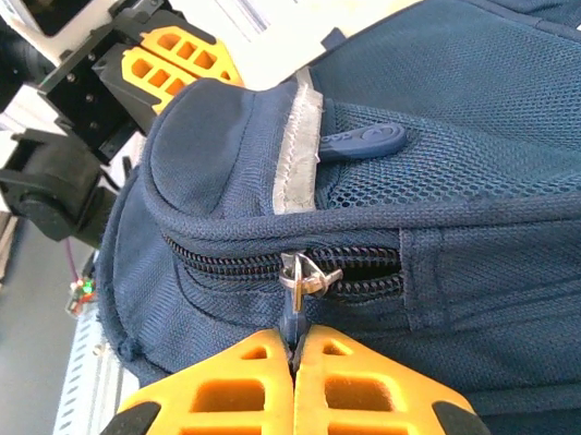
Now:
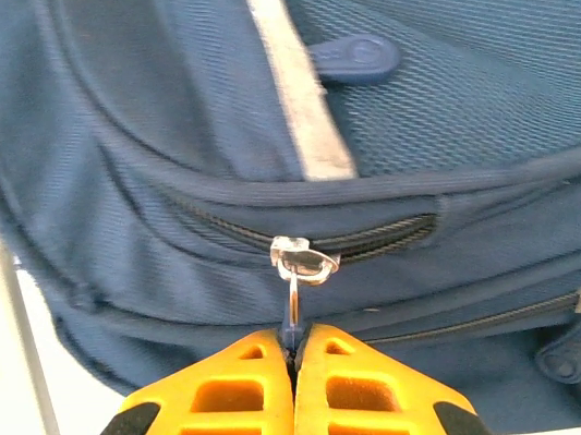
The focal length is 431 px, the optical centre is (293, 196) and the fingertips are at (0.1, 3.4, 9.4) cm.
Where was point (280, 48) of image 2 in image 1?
[297, 134]
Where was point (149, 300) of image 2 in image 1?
[172, 356]
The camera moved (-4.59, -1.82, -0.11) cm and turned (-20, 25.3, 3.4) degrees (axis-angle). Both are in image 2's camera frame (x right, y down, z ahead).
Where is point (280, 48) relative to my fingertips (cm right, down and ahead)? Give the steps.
In image 1: (297, 134)
Lens distortion: small
Corrected for the turn = (297, 134) rotated by (20, -25.3, -3.4) degrees = (68, -49)
Disparity in x = 68 - 280 = -212 px
Pixels from centre = 68 - 293 = -225 px
Depth = (focal length * move right - pixels from centre * move ahead) / disparity = (431 * (-4.59) - (-225) * (-0.11)) / (-212) = (-1978.29 - 24.75) / (-212) = -2003.04 / (-212) = 9.4 cm
Right of the camera = (x - centre x) * depth / focal length = (280 - 293) * 9.4 / 431 = -0.3 cm
Down from the camera = (y - centre y) * depth / focal length = (48 - 196) * 9.4 / 431 = -3.2 cm
From the fingertips = (right, down, depth) - fingertips = (-0.3, -3.2, 9.4) - (0.1, 3.4, 9.4) = (-0.4, -6.6, 0.0) cm
Between the fingers? no
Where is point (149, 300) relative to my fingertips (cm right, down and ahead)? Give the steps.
In image 1: (172, 356)
Lens distortion: small
Corrected for the turn = (172, 356) rotated by (20, -25.3, -3.4) degrees = (-53, 230)
Disparity in x = -53 - 149 = -202 px
Pixels from centre = -53 - 293 = -346 px
Depth = (focal length * move right - pixels from centre * move ahead) / disparity = (431 * (-4.59) - (-346) * (-0.11)) / (-202) = (-1978.29 - 38.06) / (-202) = -2016.35 / (-202) = 10.0 cm
Right of the camera = (x - centre x) * depth / focal length = (149 - 293) * 10.0 / 431 = -3.3 cm
Down from the camera = (y - centre y) * depth / focal length = (300 - 196) * 10.0 / 431 = 2.4 cm
From the fingertips = (right, down, depth) - fingertips = (-3.3, 2.4, 10.0) - (0.1, 3.4, 9.4) = (-3.4, -1.0, 0.6) cm
Between the fingers? maybe
